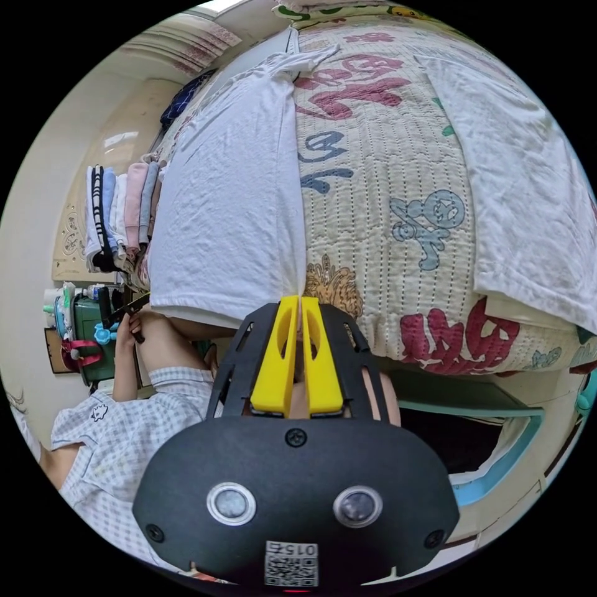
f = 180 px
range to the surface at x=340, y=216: 5.9 inches.
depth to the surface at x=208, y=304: 9.2 inches.
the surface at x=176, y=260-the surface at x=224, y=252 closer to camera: The surface at x=224, y=252.
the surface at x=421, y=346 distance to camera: 5.2 inches.
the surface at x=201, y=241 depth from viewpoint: 9.9 inches.
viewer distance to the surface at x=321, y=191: 6.2 inches.
